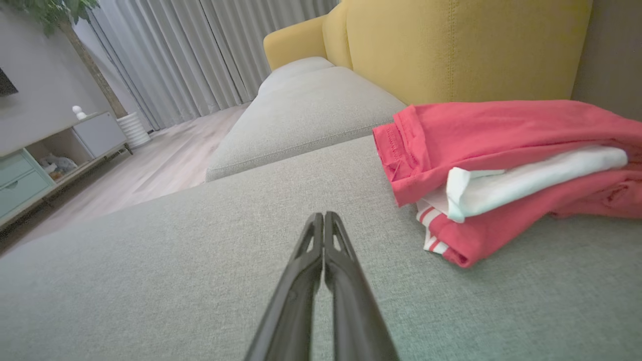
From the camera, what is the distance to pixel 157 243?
27.8 centimetres

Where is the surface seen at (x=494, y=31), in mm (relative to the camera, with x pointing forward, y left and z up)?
(431, -312, 306)

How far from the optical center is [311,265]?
0.077 metres

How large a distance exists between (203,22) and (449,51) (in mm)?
3507

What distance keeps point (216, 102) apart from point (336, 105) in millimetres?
3337

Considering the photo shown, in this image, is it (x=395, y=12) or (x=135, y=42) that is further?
(x=135, y=42)

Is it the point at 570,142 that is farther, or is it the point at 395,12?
the point at 395,12

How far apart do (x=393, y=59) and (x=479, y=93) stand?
0.302m

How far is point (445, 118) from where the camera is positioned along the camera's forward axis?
0.718ft

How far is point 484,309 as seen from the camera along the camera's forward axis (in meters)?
0.143

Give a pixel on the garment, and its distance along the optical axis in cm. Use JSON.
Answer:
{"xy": [501, 165], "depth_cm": 16.6}

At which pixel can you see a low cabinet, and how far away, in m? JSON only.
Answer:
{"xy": [44, 160], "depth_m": 1.942}

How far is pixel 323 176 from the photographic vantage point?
1.019 feet

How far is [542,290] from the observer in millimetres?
142

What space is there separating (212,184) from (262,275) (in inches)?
10.13

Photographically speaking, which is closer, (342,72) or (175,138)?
(342,72)

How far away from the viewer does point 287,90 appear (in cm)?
100.6

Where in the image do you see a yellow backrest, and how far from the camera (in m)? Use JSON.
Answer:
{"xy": [451, 45], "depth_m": 0.461}

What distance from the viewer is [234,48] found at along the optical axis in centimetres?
309.3

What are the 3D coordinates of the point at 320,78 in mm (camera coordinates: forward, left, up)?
(1065, 7, 526)
